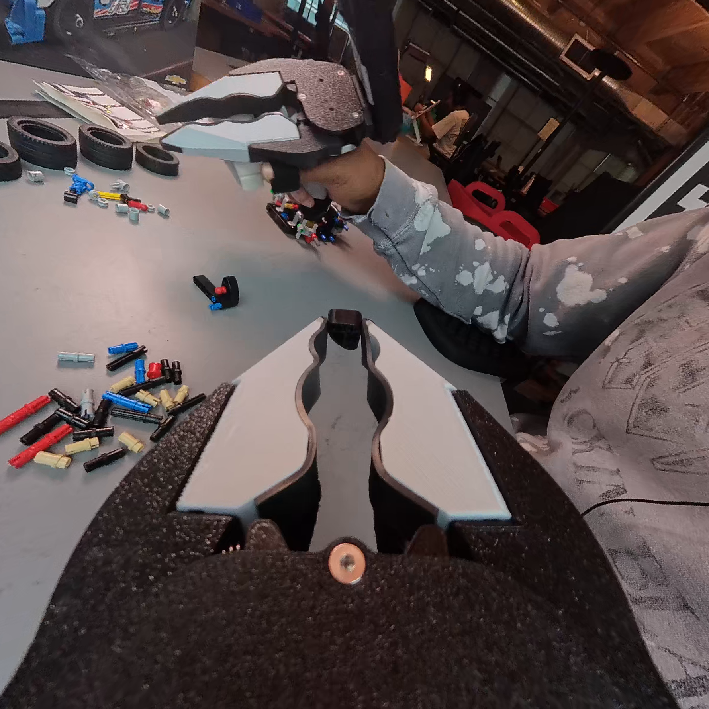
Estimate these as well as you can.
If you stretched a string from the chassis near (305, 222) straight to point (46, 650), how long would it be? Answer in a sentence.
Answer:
I'd say 409 millimetres.
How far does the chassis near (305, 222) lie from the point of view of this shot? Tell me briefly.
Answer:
Somewhere near 397 millimetres.
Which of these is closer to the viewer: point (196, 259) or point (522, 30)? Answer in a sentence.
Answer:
It's point (196, 259).
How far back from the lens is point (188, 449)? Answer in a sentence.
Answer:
The depth is 74 millimetres.
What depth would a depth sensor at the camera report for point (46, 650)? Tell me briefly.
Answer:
About 44 millimetres.
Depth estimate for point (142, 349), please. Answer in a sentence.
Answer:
I'd say 194 millimetres.
